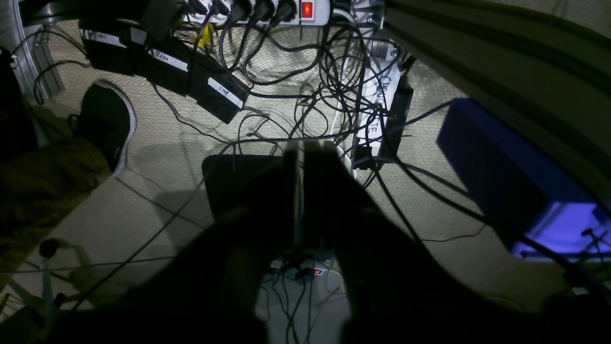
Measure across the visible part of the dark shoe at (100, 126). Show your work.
Actual size ≈ 15.6 cm
Edges: (78, 120), (132, 135)
Size in pixels = √((132 − 78)² + (135 − 120)²) = 56 px
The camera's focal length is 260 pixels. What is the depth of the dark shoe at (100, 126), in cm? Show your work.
Depth = focal length × actual size ÷ size in pixels = 260 × 15.6 ÷ 56 = 72.4 cm
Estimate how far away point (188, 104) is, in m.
0.699
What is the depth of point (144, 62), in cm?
58.8
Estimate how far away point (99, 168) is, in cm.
73.1
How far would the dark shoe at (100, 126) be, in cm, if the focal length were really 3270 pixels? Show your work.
Depth = focal length × actual size ÷ size in pixels = 3270 × 15.6 ÷ 56 = 910.9 cm
